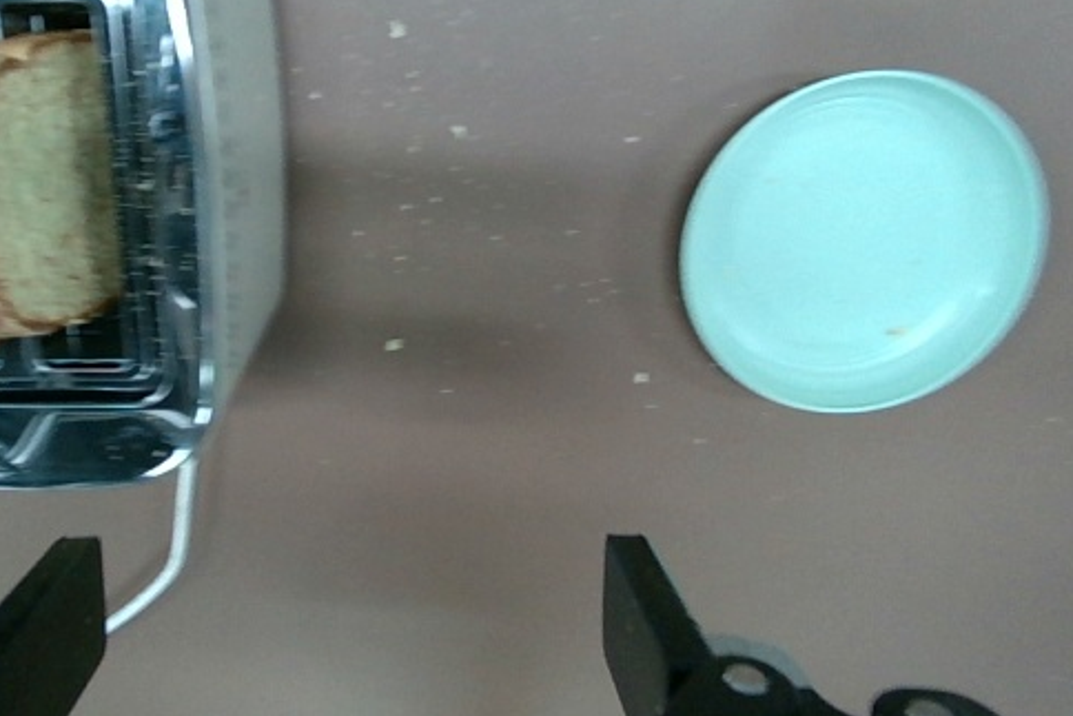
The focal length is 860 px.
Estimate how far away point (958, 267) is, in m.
0.50
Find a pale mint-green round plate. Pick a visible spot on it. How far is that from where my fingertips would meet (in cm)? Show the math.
Where the fingertips would meet: pixel (356, 556), depth ≈ 16.4 cm
Pale mint-green round plate: pixel (863, 242), depth ≈ 49.7 cm
Ahead = object depth − fingertip depth = 49.7 − 16.4 = 33.3 cm
Right of the fingertips ≈ 27.3 cm
Down from the fingertips ≈ -5.6 cm
Total distance = √(ahead² + right² + down²) = √(33.3² + 27.3² + (-5.6)²) = 43.4 cm
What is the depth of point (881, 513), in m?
0.55
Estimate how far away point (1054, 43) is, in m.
0.47
